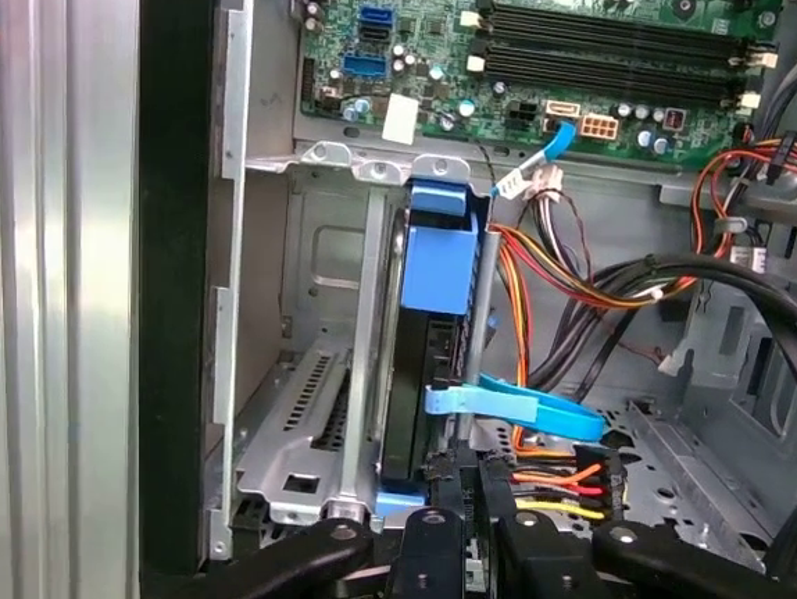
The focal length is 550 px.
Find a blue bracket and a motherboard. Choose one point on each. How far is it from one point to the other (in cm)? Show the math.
Blue bracket: at (536, 410), depth ≈ 17.4 cm
Motherboard: at (503, 38), depth ≈ 28.7 cm
Difference in the image plane ≈ 16.8 cm
Depth difference = 28.7 - 17.4 = 11.3 cm
Straight-line distance = sqrt(difference in the image plane^2 + depth difference^2) = sqrt(16.8^2 + 11.3^2) = 20.2 cm
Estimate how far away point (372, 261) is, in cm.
17.7
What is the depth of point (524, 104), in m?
0.29
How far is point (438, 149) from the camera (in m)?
0.31
